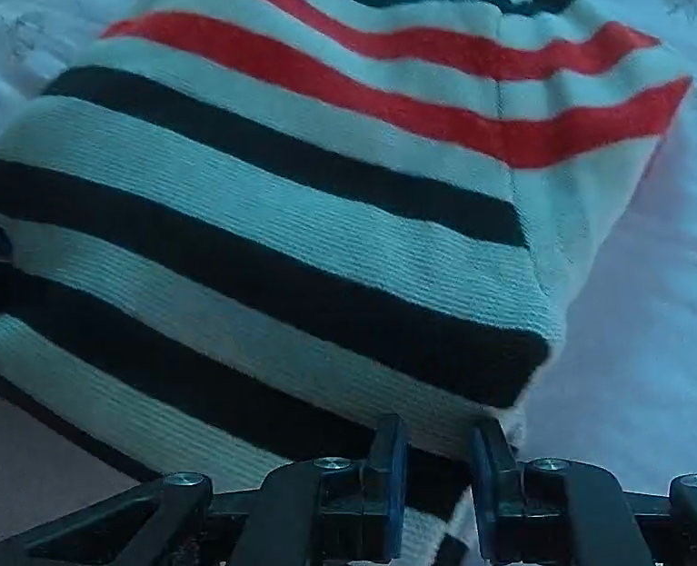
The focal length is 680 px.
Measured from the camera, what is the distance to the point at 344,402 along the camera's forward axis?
15.8cm

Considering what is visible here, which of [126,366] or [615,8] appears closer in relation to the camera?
[126,366]

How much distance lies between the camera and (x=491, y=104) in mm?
219

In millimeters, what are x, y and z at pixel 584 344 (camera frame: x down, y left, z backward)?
(18, -66, -183)

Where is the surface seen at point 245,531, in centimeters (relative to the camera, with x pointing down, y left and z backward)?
(2.9, 1.3, -7.6)

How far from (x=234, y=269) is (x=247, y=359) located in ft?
0.079

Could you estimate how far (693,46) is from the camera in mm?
269

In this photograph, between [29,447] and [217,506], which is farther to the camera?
[29,447]

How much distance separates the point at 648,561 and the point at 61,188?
18.5cm

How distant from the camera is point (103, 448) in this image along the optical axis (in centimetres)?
16.7

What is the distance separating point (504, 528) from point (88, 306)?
5.14 inches

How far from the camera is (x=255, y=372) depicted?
0.541 ft

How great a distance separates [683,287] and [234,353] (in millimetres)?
133

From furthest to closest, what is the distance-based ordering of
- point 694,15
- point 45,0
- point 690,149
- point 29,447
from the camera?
point 45,0 → point 694,15 → point 690,149 → point 29,447

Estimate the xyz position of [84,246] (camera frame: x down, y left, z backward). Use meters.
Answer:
(-0.010, 0.076, -0.183)

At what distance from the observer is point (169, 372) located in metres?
0.168

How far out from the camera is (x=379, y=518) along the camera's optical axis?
0.291 feet

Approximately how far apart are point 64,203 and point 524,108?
151mm

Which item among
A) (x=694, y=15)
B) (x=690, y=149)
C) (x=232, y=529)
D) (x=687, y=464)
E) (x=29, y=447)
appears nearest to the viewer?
(x=232, y=529)

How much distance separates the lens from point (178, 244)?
179 mm

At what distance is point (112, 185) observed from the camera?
0.622 ft

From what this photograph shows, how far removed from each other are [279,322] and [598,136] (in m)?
0.120
